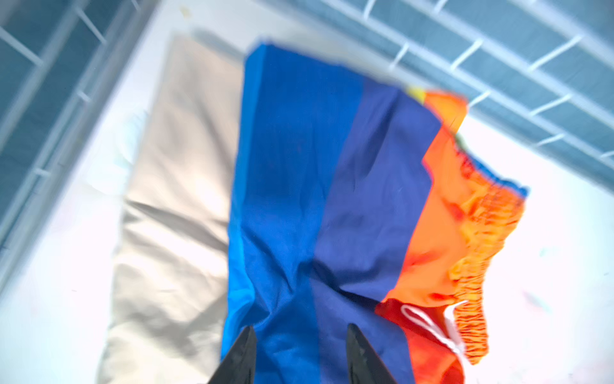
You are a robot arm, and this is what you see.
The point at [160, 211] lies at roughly 20.8 cm from the camera.
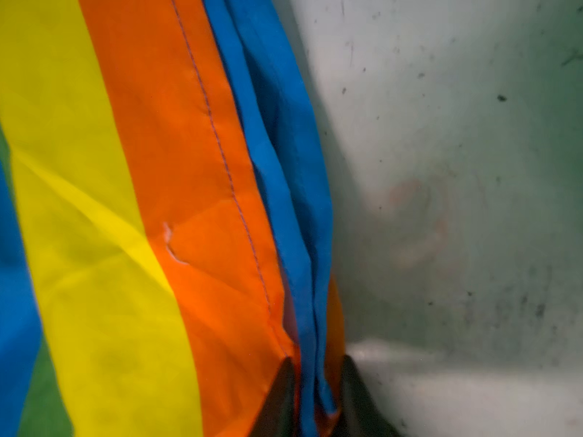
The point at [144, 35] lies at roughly 9.2 cm from the camera.
